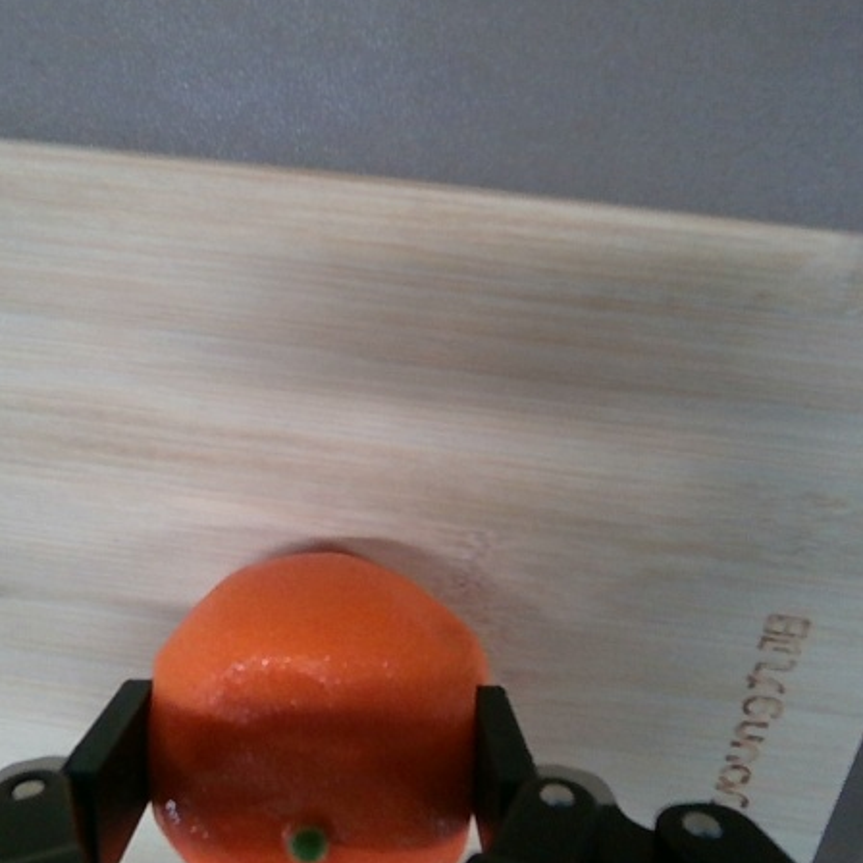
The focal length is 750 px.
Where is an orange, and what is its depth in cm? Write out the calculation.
Pixel: (313, 707)
Endpoints: (149, 733), (472, 733)
Apparent size = 472 - 149 = 323 px
True size: about 6.2 cm
Depth = focal length * true size / apparent size = 750 * 6.2 / 323 = 14.4 cm
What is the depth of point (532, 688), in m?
0.184
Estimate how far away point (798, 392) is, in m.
0.156
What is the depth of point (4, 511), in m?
0.181
